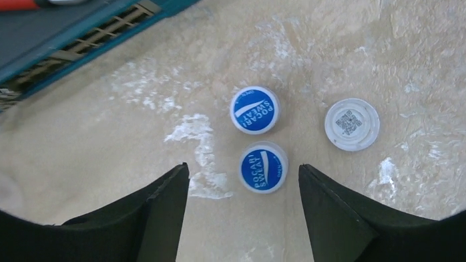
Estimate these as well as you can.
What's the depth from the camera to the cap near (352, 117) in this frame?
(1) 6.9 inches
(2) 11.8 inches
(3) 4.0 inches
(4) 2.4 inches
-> (1) 6.9 inches
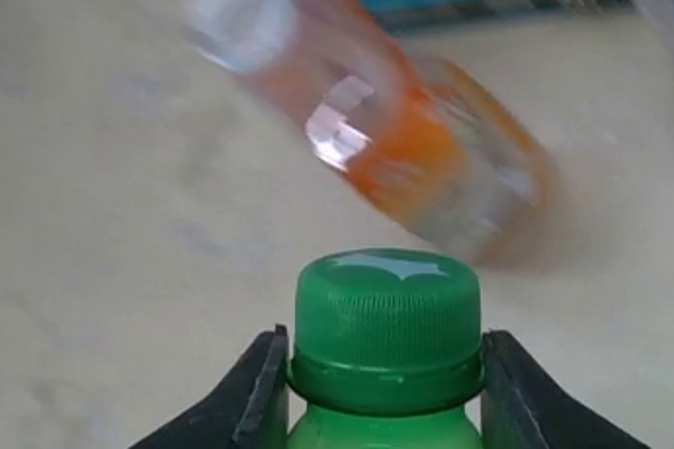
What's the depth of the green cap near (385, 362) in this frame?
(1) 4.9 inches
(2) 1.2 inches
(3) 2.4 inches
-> (1) 4.9 inches
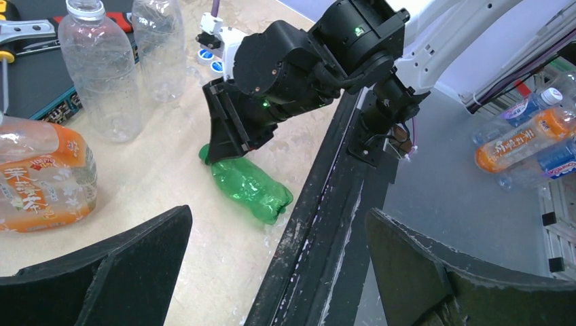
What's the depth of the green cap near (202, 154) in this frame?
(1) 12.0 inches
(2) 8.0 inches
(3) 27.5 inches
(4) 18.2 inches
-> (4) 18.2 inches
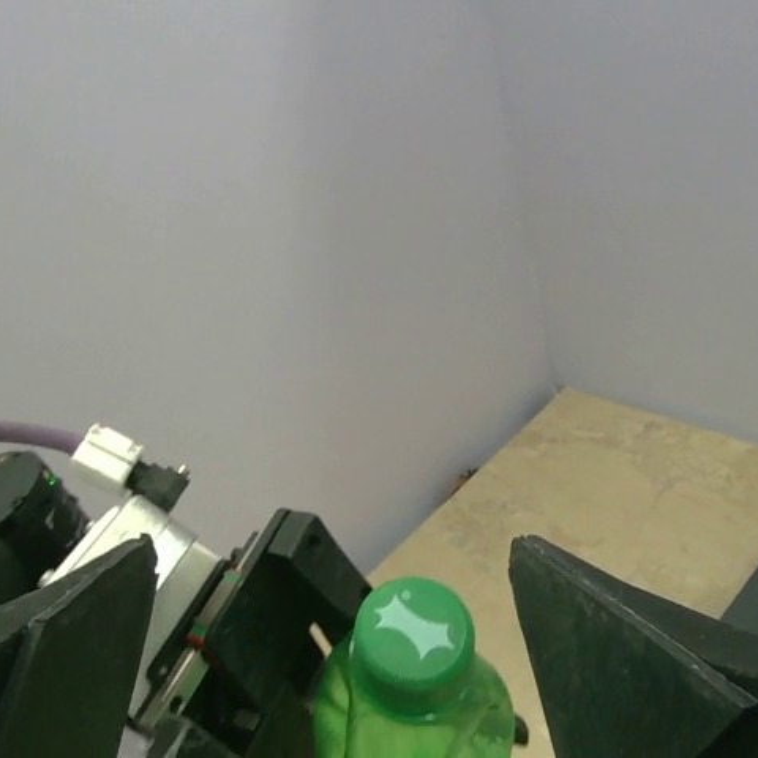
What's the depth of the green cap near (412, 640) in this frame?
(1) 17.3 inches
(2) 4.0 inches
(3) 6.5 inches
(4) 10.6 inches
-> (3) 6.5 inches
